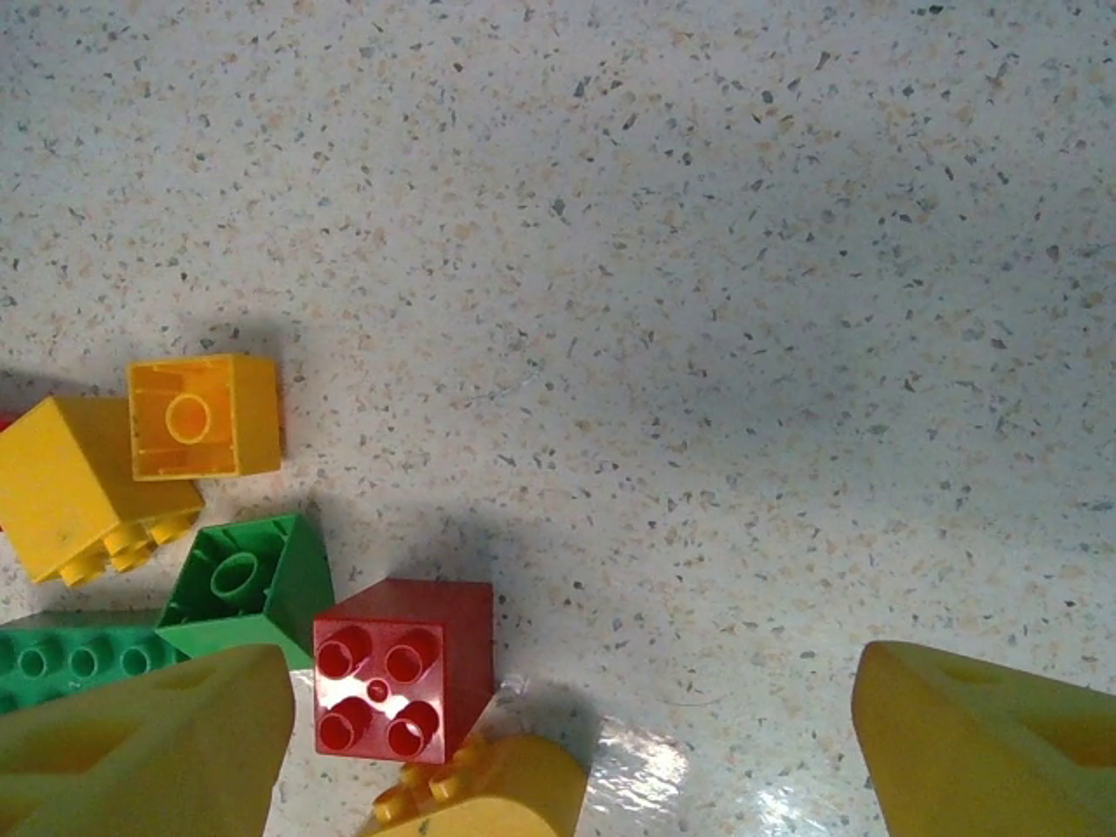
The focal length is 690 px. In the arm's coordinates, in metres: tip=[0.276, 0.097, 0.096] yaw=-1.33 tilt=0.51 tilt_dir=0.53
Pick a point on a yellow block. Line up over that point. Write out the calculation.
Yellow block: pixel (75, 513)
Spot straight below the gripper: (622, 565)
Error right in the image: about -0.136 m
Error up in the image: about 0.016 m
Image right, in the arm's axes = (cos(yaw), sin(yaw)) = (cos(-1.33), sin(-1.33)) = (0.238, -0.971)
Image up, in the arm's axes = (-sin(yaw), cos(yaw)) = (0.971, 0.238)
Move = error right * image right + error up * image up = -0.136 * (0.238, -0.971) + 0.016 * (0.971, 0.238) = (-0.017, 0.136) m
Goal = tip + move = (0.276, 0.097) + (-0.017, 0.136) = (0.259, 0.233) m
Distance to move = sqrt((-0.017)^2 + 0.136^2) = 0.137 m
Lined up to begin with (within 0.02 m)? 0.137 >= 0.02, so no
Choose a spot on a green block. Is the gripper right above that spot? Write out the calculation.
Green block: pixel (253, 583)
Spot straight below the gripper: (622, 565)
Error right in the image: about -0.092 m
Error up in the image: about -0.003 m
Image right, in the arm's axes = (cos(yaw), sin(yaw)) = (cos(-1.33), sin(-1.33)) = (0.238, -0.971)
Image up, in the arm's axes = (-sin(yaw), cos(yaw)) = (0.971, 0.238)
Move = error right * image right + error up * image up = -0.092 * (0.238, -0.971) + (-0.003) * (0.971, 0.238) = (-0.025, 0.089) m
Goal = tip + move = (0.276, 0.097) + (-0.025, 0.089) = (0.251, 0.186) m
Distance to move = sqrt((-0.025)^2 + 0.089^2) = 0.092 m
Lined up (within 0.02 m)? 0.092 >= 0.02, so no
